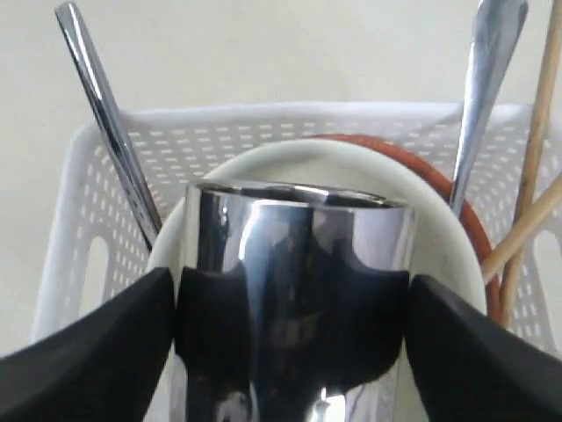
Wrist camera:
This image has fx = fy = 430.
(1) Relative to the camera, is point (107,208) nearer than point (307,324)? (yes/no)
Solution: No
(2) Determine whether point (239,402) is located at a distance greater than 7 cm from the camera. (yes/no)
Solution: Yes
(3) am i right that point (246,131) is further from camera than point (338,374)
(yes/no)
Solution: Yes
(4) distance camera point (119,272)
Use centimeters.
Solution: 21.4 cm
(5) Where along the depth axis is point (302,251), counting from the camera (centimeters)?
Solution: 9.5 cm
(6) What's the distance between point (338,374) and point (307,324) (centimeters)?
Solution: 1.4 cm
